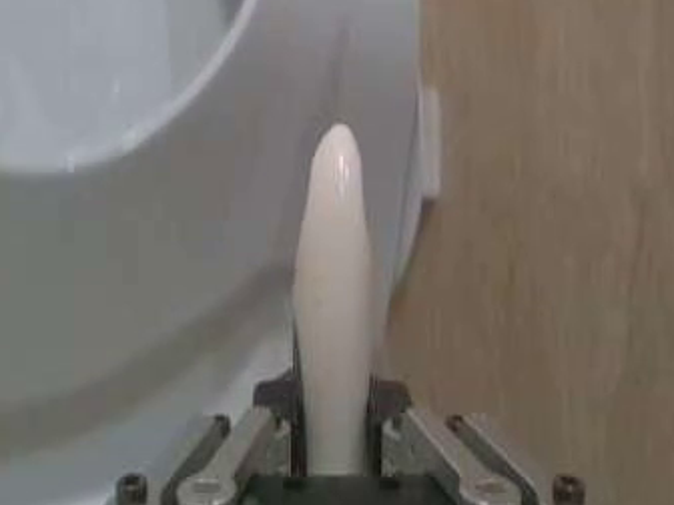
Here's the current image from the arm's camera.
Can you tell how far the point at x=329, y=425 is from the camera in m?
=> 0.17 meters
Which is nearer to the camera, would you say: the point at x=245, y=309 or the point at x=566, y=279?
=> the point at x=245, y=309
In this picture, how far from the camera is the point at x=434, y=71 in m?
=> 0.68 meters
